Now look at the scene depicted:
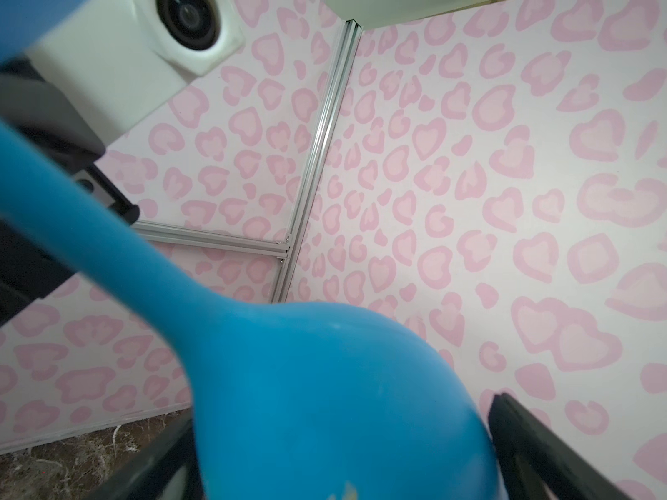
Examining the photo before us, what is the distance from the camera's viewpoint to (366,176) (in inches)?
24.98

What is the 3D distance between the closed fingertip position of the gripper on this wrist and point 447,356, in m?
0.418

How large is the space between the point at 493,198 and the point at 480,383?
26.9 cm

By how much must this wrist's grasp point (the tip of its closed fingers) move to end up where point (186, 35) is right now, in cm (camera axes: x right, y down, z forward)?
(-6.5, -13.3, 2.5)

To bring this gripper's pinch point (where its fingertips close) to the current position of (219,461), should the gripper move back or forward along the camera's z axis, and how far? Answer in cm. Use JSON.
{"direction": "back", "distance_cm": 3.4}

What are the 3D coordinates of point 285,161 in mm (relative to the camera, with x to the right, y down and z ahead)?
(-119, -210, 717)

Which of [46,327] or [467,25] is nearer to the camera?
[467,25]

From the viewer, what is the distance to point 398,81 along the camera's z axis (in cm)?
59.8

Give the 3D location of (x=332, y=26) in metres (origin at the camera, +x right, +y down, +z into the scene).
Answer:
(0.000, -0.509, 0.683)

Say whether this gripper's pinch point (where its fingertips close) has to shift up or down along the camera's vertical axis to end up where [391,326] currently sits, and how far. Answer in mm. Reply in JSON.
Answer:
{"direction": "up", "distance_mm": 30}

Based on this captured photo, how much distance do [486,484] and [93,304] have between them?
0.728m

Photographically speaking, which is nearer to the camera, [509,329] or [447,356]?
[509,329]

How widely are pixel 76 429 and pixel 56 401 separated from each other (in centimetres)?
6.8

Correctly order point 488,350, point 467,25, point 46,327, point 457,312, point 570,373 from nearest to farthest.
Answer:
point 570,373, point 488,350, point 457,312, point 467,25, point 46,327

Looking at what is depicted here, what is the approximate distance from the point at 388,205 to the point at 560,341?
358 millimetres

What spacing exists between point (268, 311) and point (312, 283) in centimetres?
66.3

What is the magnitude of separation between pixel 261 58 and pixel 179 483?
2.332 ft

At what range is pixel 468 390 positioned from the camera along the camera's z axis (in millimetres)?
418

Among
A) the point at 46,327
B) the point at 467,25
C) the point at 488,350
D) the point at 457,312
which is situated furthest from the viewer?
the point at 46,327

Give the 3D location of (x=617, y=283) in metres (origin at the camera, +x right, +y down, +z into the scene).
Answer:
(0.340, 0.038, 0.310)

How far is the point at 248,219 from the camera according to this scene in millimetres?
711

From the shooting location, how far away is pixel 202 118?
0.592 meters

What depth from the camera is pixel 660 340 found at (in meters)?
0.279

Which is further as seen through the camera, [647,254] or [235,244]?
[235,244]

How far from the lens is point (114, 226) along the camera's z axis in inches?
1.96

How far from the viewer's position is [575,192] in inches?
13.84

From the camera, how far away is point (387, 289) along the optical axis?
1.822 feet
